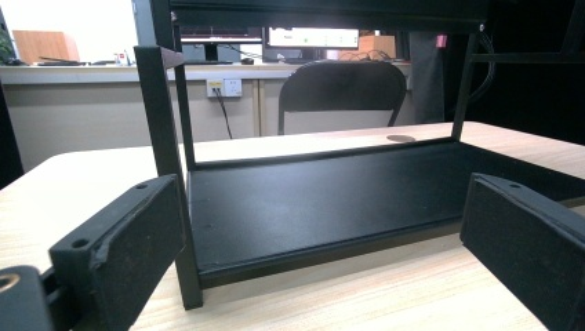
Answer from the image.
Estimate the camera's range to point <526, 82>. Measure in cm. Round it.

124 centimetres

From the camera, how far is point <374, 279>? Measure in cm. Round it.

22 centimetres

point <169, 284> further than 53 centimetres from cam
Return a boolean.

false

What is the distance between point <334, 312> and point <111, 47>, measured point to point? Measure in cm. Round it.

371 centimetres

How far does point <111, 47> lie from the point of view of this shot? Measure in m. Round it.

3.09 metres

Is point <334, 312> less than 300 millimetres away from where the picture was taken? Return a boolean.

true

